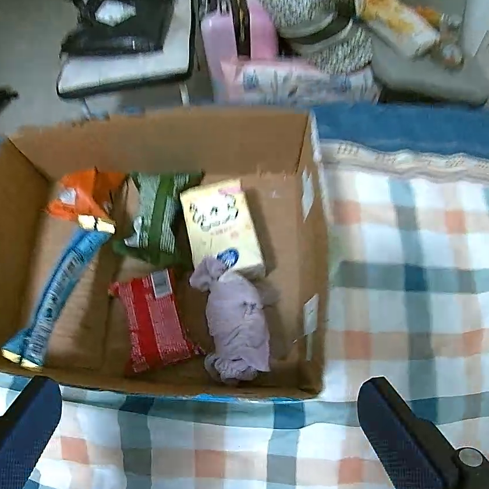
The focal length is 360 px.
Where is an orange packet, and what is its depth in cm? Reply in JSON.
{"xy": [83, 193], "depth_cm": 35.1}
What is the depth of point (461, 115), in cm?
39.2
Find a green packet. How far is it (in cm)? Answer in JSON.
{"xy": [159, 216], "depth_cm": 34.6}
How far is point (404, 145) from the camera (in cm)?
39.1
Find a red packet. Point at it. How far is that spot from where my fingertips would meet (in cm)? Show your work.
Where the fingertips would meet: pixel (212, 375), depth ≈ 12.9 cm
Red packet: pixel (153, 321), depth ≈ 33.5 cm
Forward = object depth - fingertip depth = 33.5 - 12.9 = 20.6 cm
Right of the fingertips ≈ -5.4 cm
Down from the fingertips ≈ 0.6 cm
Total distance = √(forward² + right² + down²) = √(20.6² + (-5.4)² + 0.6²) = 21.3 cm
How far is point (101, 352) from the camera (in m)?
0.360
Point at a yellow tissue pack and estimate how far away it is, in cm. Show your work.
Pixel: (223, 225)
Edge pixels: (189, 240), (254, 225)
Apparent span = √((254 - 189)² + (240 - 225)²) = 67 px
Real span ≈ 6.3 cm
Distance = focal length · real span / apparent span = 360 · 6.3 / 67 = 33.9 cm
